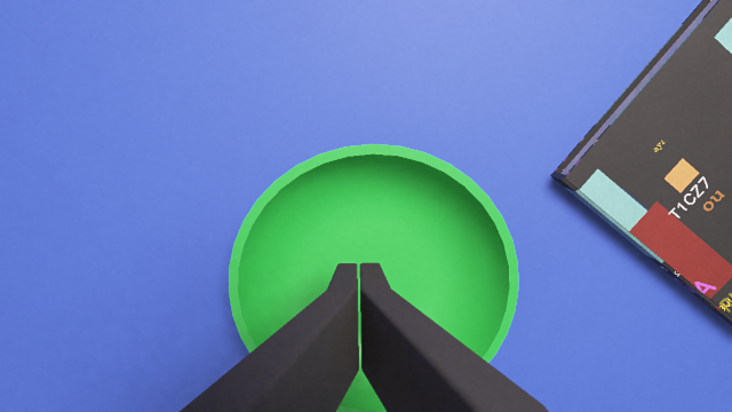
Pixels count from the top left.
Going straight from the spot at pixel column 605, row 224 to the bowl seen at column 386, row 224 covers 8.0 cm.
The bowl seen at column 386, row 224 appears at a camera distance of 16.3 cm.
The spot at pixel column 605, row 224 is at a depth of 16.8 cm.
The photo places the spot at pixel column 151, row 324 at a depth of 17.5 cm.
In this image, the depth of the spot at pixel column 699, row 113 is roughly 15.0 cm.
